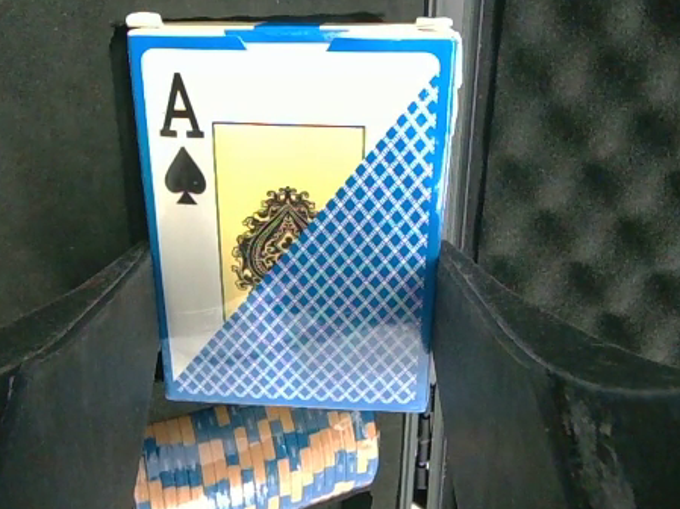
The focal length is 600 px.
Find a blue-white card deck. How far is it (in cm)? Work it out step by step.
Pixel: (291, 220)
Endpoints: (149, 210), (443, 216)
Size in pixels = √((443 − 149)² + (216 − 210)²) = 294 px
True size ≈ 6.2 cm
Depth = focal length × true size / size in pixels = 600 × 6.2 / 294 = 12.7 cm
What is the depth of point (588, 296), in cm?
18.4
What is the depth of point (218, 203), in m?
0.125
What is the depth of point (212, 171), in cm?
12.3
